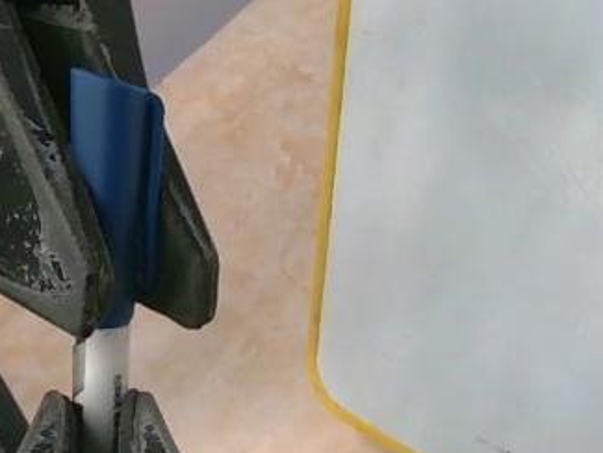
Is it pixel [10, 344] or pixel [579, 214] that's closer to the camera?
pixel [579, 214]
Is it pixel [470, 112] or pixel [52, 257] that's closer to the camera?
pixel [52, 257]
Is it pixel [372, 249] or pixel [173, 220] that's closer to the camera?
pixel [173, 220]
